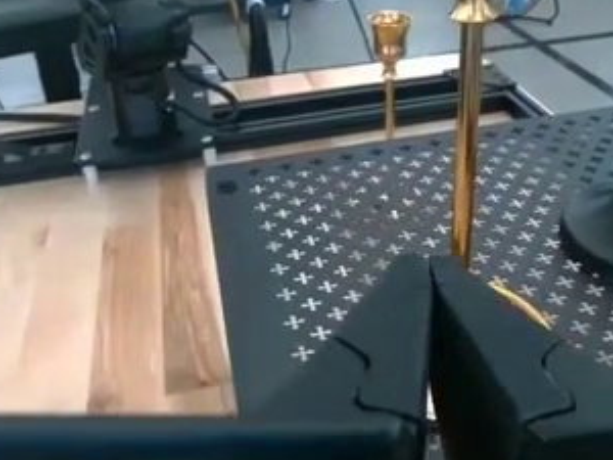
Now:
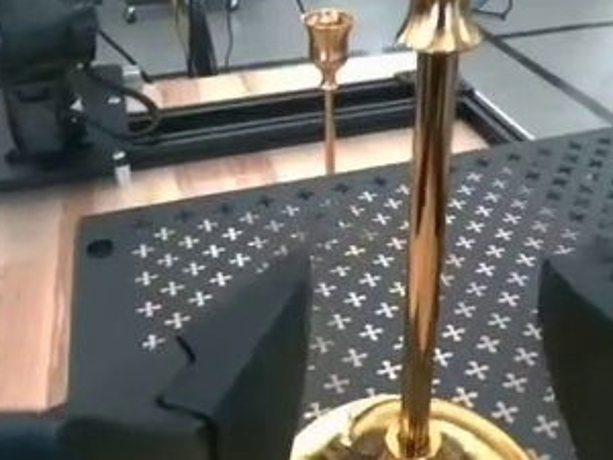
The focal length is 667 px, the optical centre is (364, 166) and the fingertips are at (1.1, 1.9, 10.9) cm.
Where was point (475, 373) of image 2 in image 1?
[506, 267]
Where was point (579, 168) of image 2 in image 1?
[596, 134]
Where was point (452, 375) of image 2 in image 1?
[490, 268]
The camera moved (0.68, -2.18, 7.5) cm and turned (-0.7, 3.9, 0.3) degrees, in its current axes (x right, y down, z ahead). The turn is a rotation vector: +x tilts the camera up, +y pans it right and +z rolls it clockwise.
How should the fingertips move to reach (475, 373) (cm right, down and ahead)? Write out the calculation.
Match in image 1: (506, 267)
Lens distortion: small
Without the rotation = (506, 267) rotated by (0.7, -3.9, -0.3) degrees = (459, 257)
Parallax in y = 257 - 373 = -116 px
Pixels from centre = 257 - 166 = 91 px
Depth = (focal length · move down - pixels from centre · move ahead) / parallax = (667 · (-2.18) - 91 · 7.5) / (-116) = (-1454.06 - 682.5) / (-116) = -2136.56 / (-116) = 18.4 cm
Right of the camera = (x - centre x) · depth / focal length = (475 - 364) · 18.4 / 667 = 3.1 cm
Down from the camera = (y - centre y) · depth / focal length = (373 - 166) · 18.4 / 667 = 5.7 cm
From the fingertips = (right, down, depth) - fingertips = (3.1, 5.7, 18.4) - (1.1, 1.9, 10.9) = (2.0, 3.8, 7.5) cm
If I closed now, would that point be between the fingertips? no
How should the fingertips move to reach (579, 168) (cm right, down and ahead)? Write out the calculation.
Match in image 1: (596, 134)
Lens distortion: small
Without the rotation = (596, 134) rotated by (0.7, -3.9, -0.3) degrees = (546, 126)
Parallax in y = 126 - 168 = -42 px
Pixels from centre = 126 - 166 = -40 px
Depth = (focal length · move down - pixels from centre · move ahead) / parallax = (667 · (-2.18) - (-40) · 7.5) / (-42) = (-1454.06 - (-300)) / (-42) = -1154.06 / (-42) = 27.5 cm
Right of the camera = (x - centre x) · depth / focal length = (579 - 364) · 27.5 / 667 = 8.9 cm
Down from the camera = (y - centre y) · depth / focal length = (168 - 166) · 27.5 / 667 = 0.1 cm
From the fingertips = (right, down, depth) - fingertips = (8.9, 0.1, 27.5) - (1.1, 1.9, 10.9) = (7.8, -1.8, 16.6) cm
If I closed now, would that point be between the fingertips? no
